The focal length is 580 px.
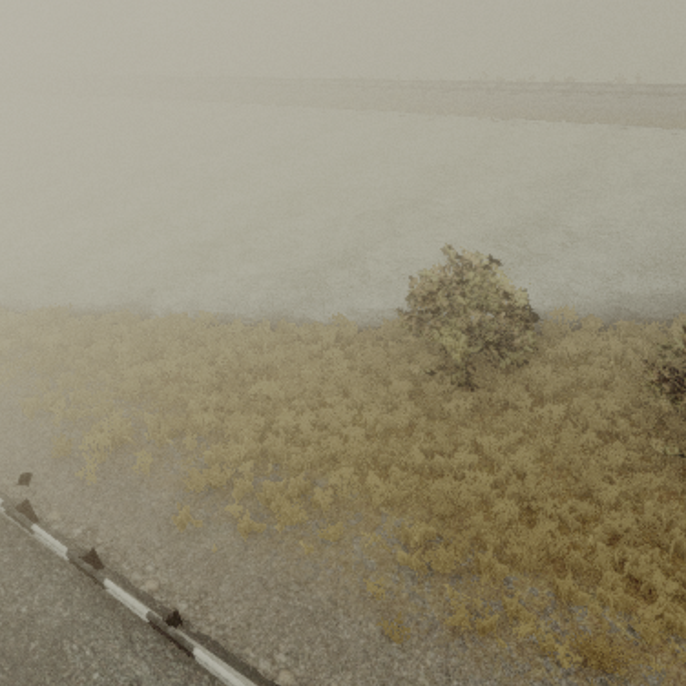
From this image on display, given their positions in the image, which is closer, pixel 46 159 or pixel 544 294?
pixel 544 294

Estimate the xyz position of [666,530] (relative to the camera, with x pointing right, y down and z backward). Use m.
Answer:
(5.59, 3.15, -10.70)

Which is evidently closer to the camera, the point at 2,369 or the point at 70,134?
the point at 2,369

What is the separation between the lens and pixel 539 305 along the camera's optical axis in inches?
652

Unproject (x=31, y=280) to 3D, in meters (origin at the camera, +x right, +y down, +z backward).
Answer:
(-11.80, -2.47, -21.82)

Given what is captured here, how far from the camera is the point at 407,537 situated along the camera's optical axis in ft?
35.5

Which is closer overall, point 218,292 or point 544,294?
point 544,294

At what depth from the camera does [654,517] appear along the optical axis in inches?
418

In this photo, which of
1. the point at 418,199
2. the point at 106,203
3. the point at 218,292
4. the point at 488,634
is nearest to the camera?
the point at 488,634

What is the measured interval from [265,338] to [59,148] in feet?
102

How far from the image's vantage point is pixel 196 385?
588 inches

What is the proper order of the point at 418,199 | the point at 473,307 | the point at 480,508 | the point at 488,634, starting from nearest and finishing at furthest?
the point at 488,634
the point at 480,508
the point at 473,307
the point at 418,199

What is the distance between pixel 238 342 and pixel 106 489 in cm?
518

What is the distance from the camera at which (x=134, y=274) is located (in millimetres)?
21299

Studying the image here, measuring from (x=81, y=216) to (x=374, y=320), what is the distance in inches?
700

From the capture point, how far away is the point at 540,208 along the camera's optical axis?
2179 centimetres

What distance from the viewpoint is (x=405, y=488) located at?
38.6 ft

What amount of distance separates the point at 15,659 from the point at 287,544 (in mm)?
4510

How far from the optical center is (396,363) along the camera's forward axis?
587 inches
